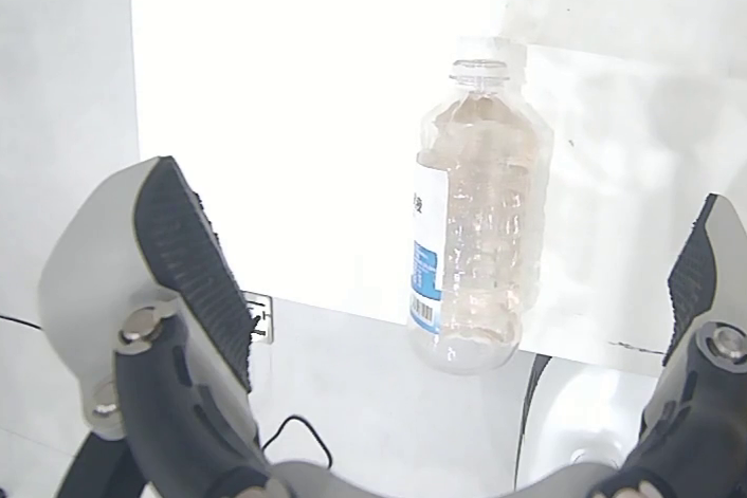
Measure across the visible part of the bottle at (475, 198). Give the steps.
Actual size ≈ 18.1 cm
Endpoints: (469, 373), (482, 40)
Size in pixels = √((482 − 469)² + (373 − 40)²) = 333 px
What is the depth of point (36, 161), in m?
1.130
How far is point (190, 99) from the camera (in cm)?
33.9
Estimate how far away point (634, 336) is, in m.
0.312
